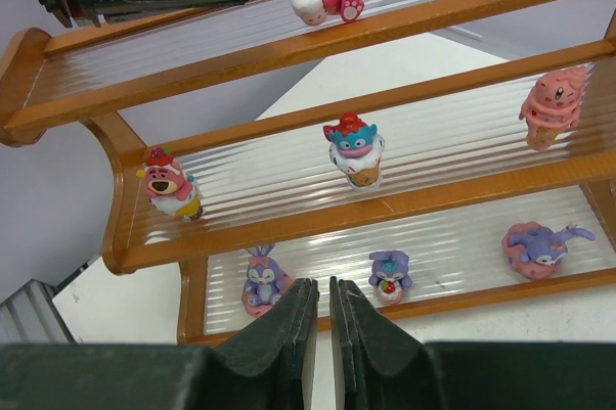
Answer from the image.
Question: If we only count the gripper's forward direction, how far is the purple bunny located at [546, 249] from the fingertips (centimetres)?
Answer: 14.4

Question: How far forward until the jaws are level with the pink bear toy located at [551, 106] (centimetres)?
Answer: 16.1

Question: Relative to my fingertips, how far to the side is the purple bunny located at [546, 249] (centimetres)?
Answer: 21.7 right

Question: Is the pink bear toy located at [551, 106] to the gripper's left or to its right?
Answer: right

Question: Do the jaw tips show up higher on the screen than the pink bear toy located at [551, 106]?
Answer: no

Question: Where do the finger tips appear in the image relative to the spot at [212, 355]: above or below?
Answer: above

